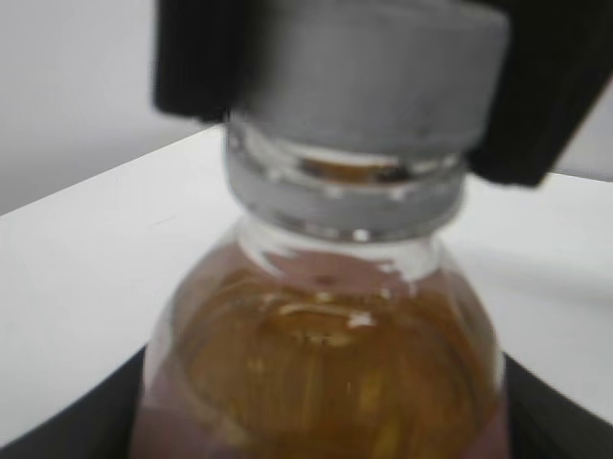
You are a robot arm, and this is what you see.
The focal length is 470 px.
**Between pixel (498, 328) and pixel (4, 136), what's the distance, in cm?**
Somewhere around 47.8 centimetres.

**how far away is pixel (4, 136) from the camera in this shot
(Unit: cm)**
Around 47.2 centimetres.

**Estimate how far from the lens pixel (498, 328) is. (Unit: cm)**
Roughly 27.8 centimetres.

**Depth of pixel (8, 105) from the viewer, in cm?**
The camera is 47.2 centimetres from pixel (8, 105).

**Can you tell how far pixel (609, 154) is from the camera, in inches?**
I'd estimate 19.8 inches.

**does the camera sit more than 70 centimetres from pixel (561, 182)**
no

